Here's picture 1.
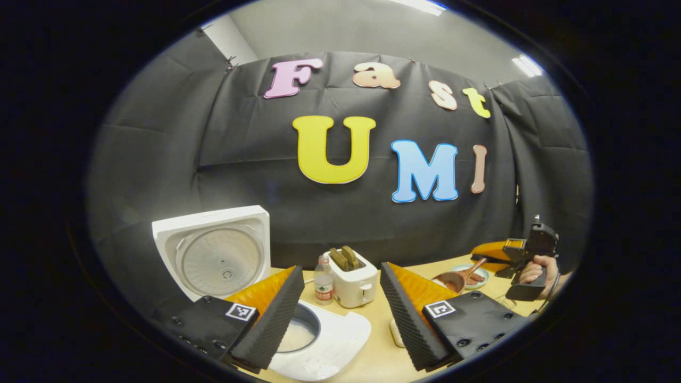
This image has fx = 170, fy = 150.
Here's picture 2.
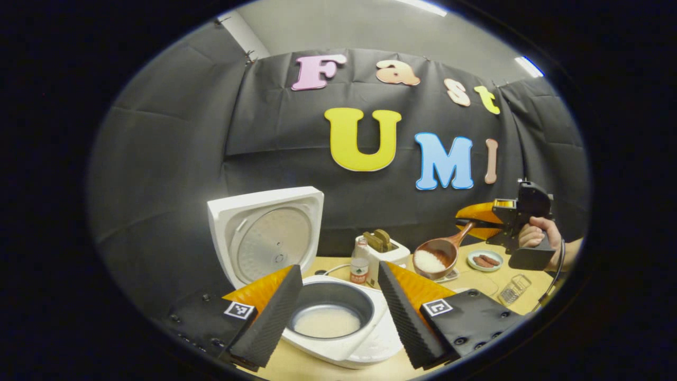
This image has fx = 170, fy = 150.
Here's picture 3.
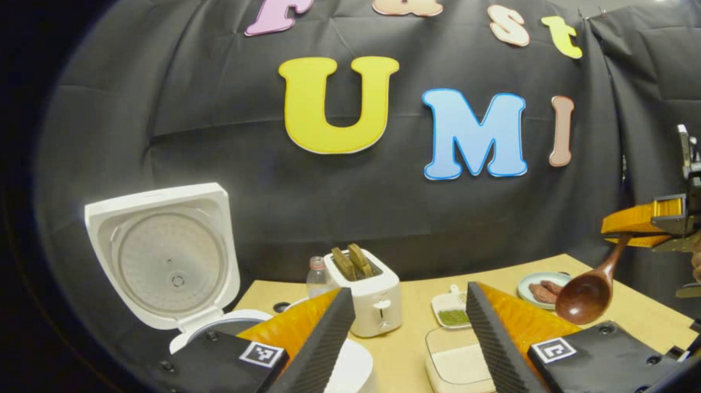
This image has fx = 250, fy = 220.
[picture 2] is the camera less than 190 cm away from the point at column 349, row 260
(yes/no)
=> yes
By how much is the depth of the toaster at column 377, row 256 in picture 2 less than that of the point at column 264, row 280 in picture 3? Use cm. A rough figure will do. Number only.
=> 31
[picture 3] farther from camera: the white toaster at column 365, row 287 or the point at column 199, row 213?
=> white toaster at column 365, row 287
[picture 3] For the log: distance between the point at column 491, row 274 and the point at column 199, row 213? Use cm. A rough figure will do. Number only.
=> 86
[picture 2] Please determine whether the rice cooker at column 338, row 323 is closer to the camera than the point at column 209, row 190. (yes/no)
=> yes
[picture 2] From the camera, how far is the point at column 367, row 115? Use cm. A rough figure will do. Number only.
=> 70
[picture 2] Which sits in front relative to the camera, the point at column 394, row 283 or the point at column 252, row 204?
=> point at column 394, row 283
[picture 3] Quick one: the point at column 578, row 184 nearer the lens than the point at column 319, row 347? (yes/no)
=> no
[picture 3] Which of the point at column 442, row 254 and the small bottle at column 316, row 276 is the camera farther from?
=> point at column 442, row 254
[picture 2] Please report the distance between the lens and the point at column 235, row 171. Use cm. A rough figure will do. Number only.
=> 69
